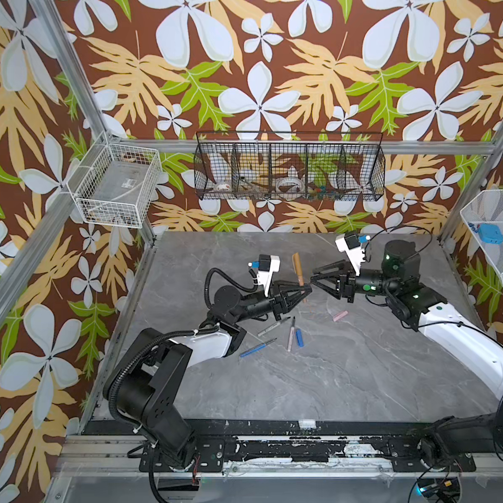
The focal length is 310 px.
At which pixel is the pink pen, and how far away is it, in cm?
(291, 343), 94.0 cm
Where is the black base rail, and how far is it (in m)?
(266, 446), 0.773 m
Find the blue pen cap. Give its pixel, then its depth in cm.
(299, 333), 96.3 cm
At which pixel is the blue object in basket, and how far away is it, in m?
(491, 234), 0.871 m
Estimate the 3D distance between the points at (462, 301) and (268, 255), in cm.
80.0
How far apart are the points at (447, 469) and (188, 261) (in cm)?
99.8
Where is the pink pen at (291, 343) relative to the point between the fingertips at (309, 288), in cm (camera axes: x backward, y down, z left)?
-20.2, 18.4, 3.9
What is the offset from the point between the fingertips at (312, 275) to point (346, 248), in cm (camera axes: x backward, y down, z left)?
6.8, -5.9, -6.3
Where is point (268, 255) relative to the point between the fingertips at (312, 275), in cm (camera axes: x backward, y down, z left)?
2.1, -4.5, 10.3
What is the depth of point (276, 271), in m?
0.69
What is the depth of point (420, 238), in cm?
124.1
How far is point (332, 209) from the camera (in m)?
1.17
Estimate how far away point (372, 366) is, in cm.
90.1
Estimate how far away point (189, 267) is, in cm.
113.3
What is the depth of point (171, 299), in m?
1.06
